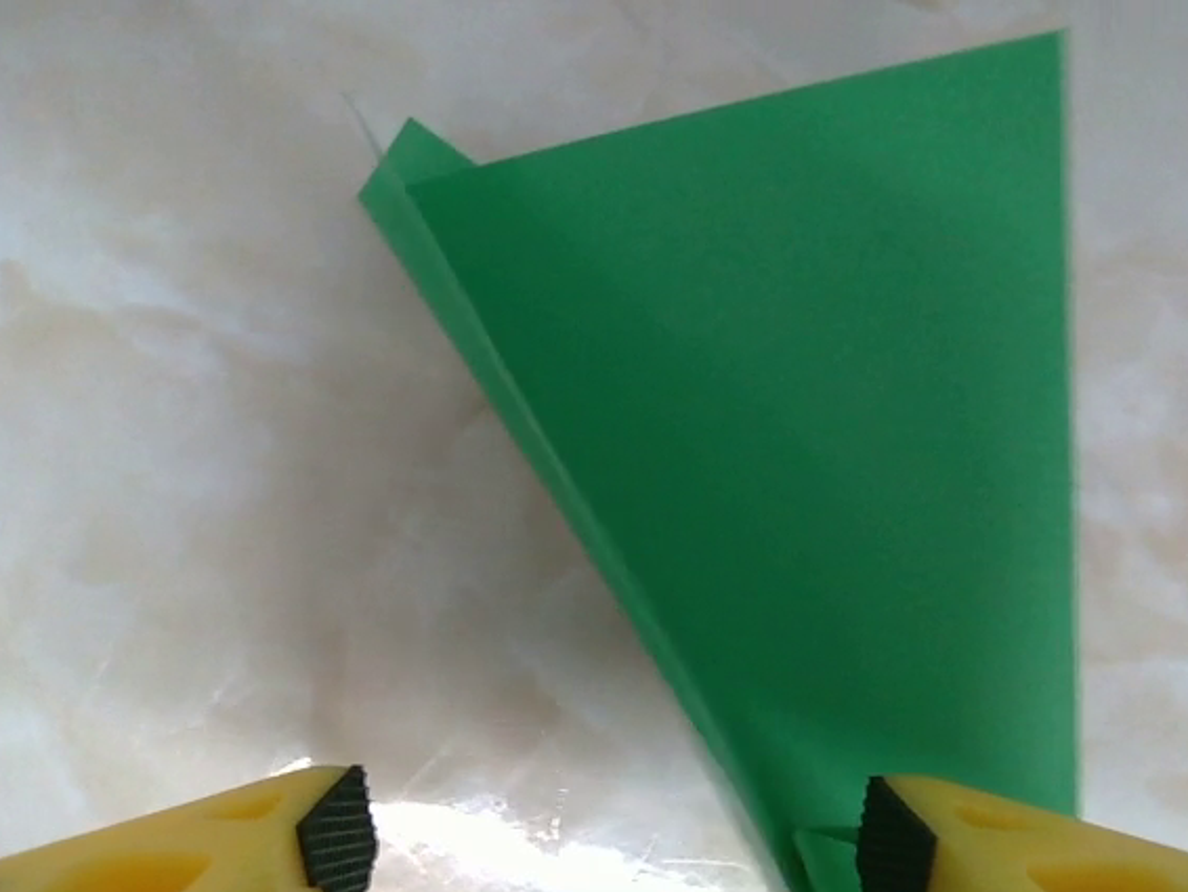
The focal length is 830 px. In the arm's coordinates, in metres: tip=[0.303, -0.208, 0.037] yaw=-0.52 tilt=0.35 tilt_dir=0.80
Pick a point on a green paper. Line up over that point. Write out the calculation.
Green paper: pixel (760, 326)
Where the gripper would land: (601, 729)
Error right in the image ≈ 0.021 m
Error up in the image ≈ 0.057 m
Image right, in the arm's axes = (cos(yaw), sin(yaw)) = (cos(-0.52), sin(-0.52)) = (0.868, -0.497)
Image up, in the arm's axes = (-sin(yaw), cos(yaw)) = (0.497, 0.868)
Move = error right * image right + error up * image up = 0.021 * (0.868, -0.497) + 0.057 * (0.497, 0.868) = (0.047, 0.039) m
New position = tip + move = (0.303, -0.208) + (0.047, 0.039) = (0.350, -0.169) m
Length of the move = sqrt(0.047^2 + 0.039^2) = 0.061 m
Lined up already (within 0.02 m)? 0.061 >= 0.02, so no
